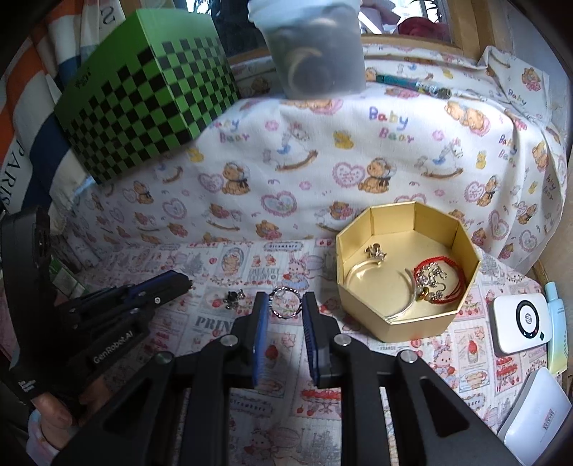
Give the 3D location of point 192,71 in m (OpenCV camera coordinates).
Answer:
(-0.081, -0.149, 0.136)

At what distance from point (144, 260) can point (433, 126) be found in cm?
38.8

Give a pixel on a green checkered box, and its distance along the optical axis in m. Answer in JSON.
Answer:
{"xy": [143, 107], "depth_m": 0.125}

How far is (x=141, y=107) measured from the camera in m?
0.12

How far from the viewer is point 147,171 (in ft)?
0.67

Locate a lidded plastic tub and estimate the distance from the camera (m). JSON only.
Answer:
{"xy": [315, 53], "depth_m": 0.119}

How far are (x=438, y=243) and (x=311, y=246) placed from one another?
13.8cm

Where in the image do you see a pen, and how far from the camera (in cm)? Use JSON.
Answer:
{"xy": [408, 84], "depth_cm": 13.4}

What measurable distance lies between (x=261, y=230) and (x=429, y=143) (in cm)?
19.3

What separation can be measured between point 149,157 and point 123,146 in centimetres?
3.4

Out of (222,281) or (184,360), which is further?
(222,281)

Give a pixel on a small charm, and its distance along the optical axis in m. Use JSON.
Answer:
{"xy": [375, 251], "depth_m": 0.195}

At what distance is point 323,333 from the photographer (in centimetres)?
8.1

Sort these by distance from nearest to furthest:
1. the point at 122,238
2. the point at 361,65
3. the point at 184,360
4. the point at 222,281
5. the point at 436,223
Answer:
the point at 184,360, the point at 361,65, the point at 436,223, the point at 222,281, the point at 122,238

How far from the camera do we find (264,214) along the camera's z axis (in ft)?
0.76

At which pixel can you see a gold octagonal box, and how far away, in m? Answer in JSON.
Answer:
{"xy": [423, 318], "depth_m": 0.112}

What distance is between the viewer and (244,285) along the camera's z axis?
22.1cm

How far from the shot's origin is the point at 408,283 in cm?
17.0

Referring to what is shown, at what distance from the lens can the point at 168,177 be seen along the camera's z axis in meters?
0.21

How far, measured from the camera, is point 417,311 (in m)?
0.15

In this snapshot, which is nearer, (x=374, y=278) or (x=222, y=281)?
(x=374, y=278)

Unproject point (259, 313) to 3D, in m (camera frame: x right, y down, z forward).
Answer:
(-0.012, 0.033, 0.099)

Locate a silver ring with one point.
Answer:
(283, 305)
